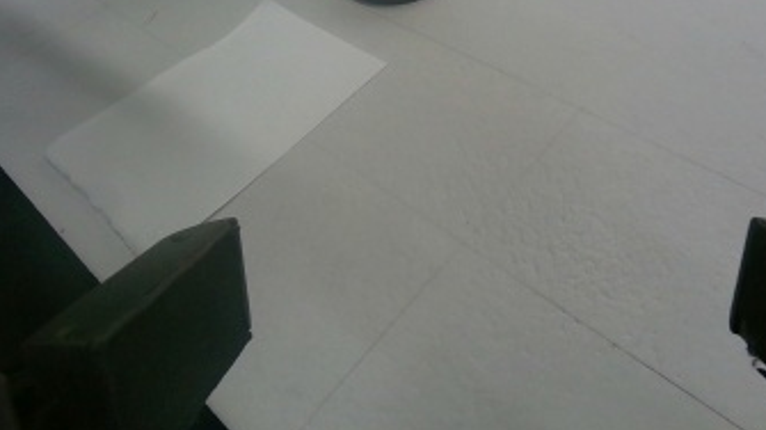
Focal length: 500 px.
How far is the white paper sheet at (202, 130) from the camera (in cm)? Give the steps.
Physical size ≈ 15.1 cm
Edge pixels: (95, 203), (340, 39)
Size in the image = √((340 - 95)² + (203 - 39)²) = 295 px
Depth = focal length × physical size / size in the image = 500 × 15.1 / 295 = 25.6 cm
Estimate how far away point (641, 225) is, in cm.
20.4
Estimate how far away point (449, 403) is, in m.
0.173
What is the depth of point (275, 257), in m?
0.211
